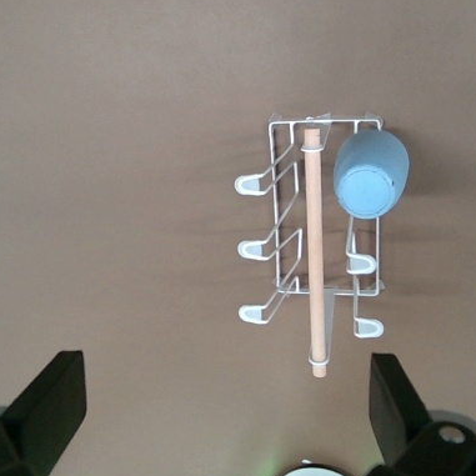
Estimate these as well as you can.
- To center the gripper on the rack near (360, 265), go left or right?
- Right
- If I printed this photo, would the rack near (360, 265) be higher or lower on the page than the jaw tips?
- Higher
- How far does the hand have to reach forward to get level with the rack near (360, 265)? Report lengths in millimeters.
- Roughly 299 mm
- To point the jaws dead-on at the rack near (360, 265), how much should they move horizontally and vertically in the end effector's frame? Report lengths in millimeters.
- Right by 108 mm / down by 28 mm
